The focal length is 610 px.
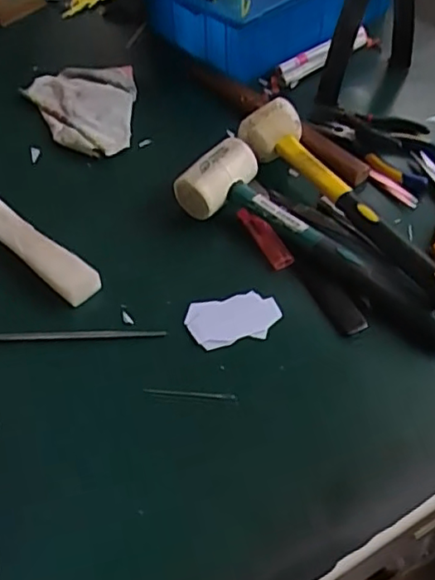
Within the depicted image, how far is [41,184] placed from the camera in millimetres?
661

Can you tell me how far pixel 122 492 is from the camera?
429 mm

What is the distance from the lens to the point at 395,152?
2.165 ft

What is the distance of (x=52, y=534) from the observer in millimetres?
409

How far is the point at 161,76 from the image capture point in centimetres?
77.5

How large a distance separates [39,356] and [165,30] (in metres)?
0.495

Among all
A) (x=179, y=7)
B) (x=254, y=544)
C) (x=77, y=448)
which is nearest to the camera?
(x=254, y=544)

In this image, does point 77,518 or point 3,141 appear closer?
point 77,518

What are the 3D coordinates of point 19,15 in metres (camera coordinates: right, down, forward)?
(-0.272, -0.376, 0.856)

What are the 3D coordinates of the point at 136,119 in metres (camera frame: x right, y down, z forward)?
(-0.092, -0.192, 0.704)

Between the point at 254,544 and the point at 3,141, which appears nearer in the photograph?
the point at 254,544

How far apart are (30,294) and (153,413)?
16.6cm

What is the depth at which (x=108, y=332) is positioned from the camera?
1.682 feet

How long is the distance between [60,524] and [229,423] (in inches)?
5.56

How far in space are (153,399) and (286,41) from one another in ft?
1.635

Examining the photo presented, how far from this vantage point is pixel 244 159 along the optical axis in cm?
58.8

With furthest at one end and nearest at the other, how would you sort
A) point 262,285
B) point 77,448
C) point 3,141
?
point 3,141
point 262,285
point 77,448

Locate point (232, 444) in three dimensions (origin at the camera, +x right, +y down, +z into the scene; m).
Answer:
(0.011, 0.117, 0.454)

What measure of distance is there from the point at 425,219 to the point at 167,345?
27.9 centimetres

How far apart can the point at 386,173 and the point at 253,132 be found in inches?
5.53

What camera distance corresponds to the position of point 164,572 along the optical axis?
15.44 inches

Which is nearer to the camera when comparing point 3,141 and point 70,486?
point 70,486

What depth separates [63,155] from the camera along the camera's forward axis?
675 millimetres
